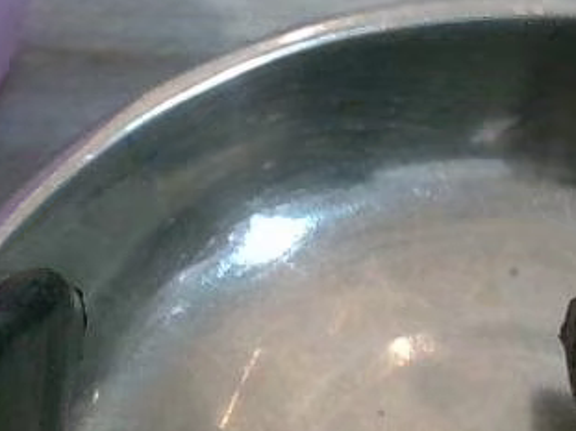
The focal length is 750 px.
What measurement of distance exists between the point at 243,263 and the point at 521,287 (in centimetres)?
4.5

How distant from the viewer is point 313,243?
12.8 centimetres

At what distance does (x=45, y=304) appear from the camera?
8.8 cm

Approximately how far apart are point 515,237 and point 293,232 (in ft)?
0.12

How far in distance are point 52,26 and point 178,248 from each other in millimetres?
78

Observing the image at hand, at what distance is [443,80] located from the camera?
0.406 ft

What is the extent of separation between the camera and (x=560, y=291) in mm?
122

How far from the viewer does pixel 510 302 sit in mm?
121

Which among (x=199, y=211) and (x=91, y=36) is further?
(x=91, y=36)

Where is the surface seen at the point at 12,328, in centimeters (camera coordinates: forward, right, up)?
(7.7, -2.9, -1.2)

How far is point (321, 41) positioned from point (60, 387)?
6.5 cm

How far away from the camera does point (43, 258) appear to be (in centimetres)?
10.6

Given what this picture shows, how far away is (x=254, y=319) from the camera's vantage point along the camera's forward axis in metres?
0.12

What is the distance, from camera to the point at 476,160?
129 millimetres

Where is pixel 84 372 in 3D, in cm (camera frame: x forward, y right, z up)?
(11.4, -3.2, -2.4)

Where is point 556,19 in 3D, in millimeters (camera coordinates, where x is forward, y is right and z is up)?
(118, 41, 30)

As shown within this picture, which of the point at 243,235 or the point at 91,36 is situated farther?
the point at 91,36

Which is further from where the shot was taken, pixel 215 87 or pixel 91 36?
pixel 91 36

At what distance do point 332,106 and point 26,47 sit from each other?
82 millimetres

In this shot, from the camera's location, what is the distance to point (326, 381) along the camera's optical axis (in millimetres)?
116
